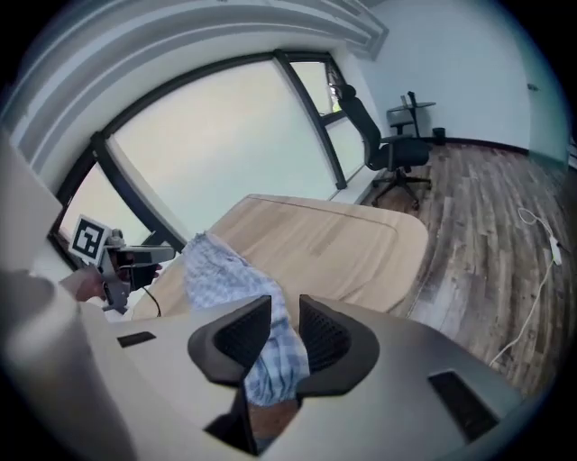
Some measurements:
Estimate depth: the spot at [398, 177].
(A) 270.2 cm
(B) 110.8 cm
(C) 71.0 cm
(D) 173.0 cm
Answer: (B)
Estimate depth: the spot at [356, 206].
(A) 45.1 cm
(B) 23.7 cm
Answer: (B)
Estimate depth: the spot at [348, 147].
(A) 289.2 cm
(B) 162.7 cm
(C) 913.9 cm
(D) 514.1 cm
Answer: (B)
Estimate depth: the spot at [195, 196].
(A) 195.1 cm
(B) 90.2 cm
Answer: (B)
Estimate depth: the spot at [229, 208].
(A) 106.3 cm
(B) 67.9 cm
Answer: (A)
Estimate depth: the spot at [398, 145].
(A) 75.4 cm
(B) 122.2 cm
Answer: (A)
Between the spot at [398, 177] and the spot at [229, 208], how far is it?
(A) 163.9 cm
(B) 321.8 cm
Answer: (A)
